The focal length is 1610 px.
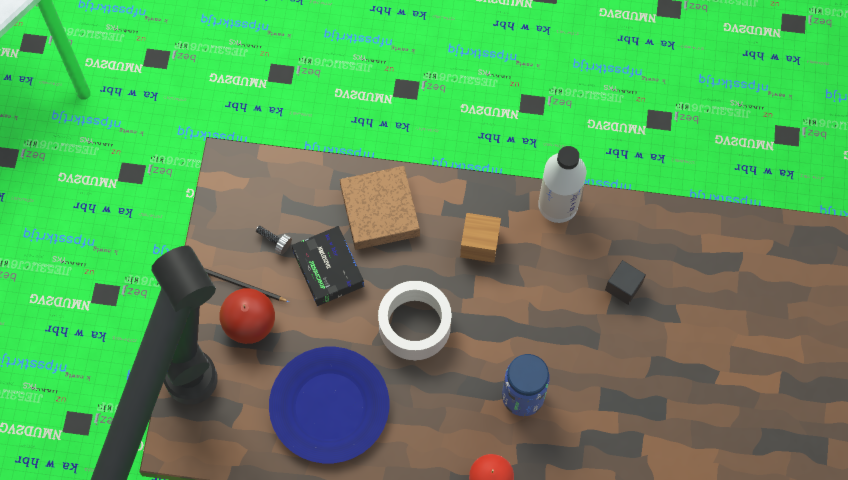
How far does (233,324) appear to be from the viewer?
2.23 metres

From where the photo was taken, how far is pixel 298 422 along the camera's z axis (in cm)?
223.8

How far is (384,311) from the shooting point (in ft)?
7.39

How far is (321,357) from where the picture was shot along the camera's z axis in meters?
2.26

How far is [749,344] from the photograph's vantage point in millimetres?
2287

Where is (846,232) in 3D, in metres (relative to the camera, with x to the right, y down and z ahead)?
(0.616, -0.011, 2.349)

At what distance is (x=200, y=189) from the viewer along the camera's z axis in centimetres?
236.9

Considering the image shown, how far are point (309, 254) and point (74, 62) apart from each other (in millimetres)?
1152

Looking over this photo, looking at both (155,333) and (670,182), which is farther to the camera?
(670,182)

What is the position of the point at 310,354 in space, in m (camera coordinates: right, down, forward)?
(-0.160, 0.161, 2.264)

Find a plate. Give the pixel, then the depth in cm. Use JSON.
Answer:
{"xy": [329, 405], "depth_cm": 224.7}

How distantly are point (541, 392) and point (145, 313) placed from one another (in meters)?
1.28

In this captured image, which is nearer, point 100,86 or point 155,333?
point 155,333

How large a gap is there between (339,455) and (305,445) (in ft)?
0.16

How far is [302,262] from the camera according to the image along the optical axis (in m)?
2.30

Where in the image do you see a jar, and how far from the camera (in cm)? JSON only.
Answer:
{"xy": [525, 385], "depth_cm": 214.4}

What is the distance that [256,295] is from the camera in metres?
2.24

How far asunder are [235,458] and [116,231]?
1166 millimetres

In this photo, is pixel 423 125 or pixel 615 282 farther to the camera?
pixel 423 125
